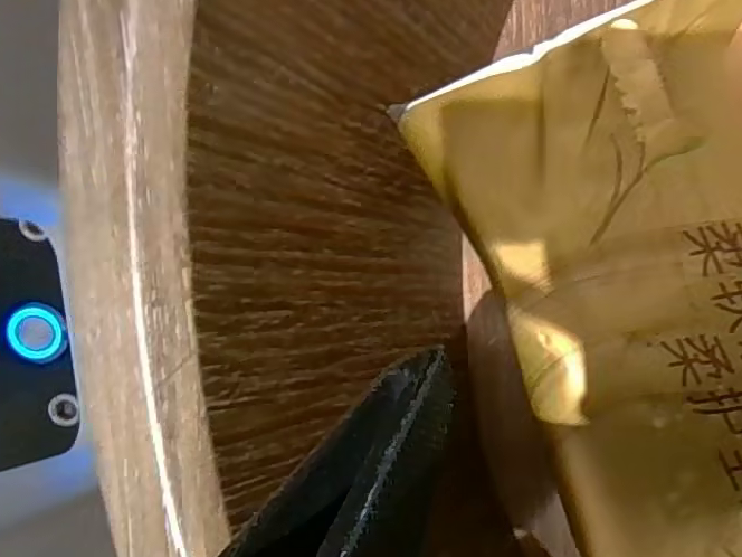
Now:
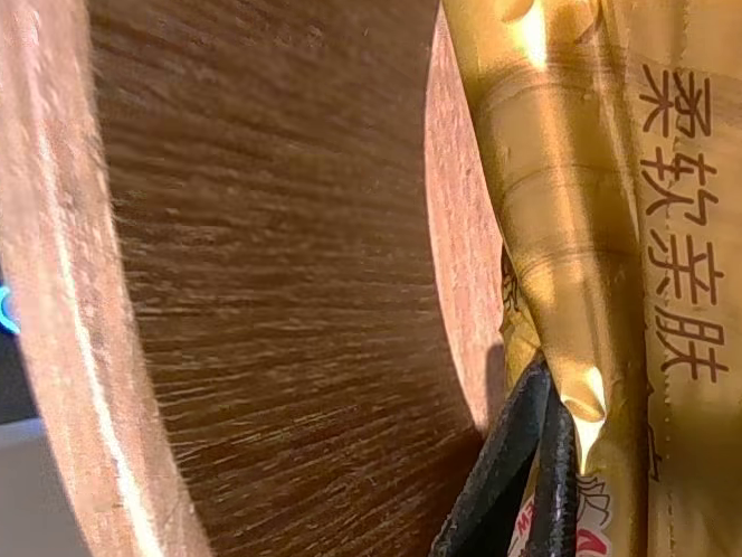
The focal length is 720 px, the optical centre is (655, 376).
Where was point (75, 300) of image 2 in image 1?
[151, 395]
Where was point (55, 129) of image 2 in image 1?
[145, 227]
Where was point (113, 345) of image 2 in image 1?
[185, 439]
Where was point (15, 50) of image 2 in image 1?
[114, 150]
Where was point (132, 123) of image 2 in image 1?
[215, 217]
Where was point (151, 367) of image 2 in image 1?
[219, 460]
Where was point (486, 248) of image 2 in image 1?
hidden
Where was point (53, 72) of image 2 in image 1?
[148, 171]
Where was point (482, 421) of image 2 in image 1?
hidden
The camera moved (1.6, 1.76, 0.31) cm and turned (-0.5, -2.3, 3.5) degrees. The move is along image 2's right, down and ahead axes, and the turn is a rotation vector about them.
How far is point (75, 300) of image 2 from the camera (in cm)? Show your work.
Same point in image 1: (151, 395)
Lens distortion: too large to triangulate
Depth ≈ 10.5 cm
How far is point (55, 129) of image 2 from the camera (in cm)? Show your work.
Same point in image 1: (145, 227)
Lens distortion: too large to triangulate
Depth ≈ 10.2 cm
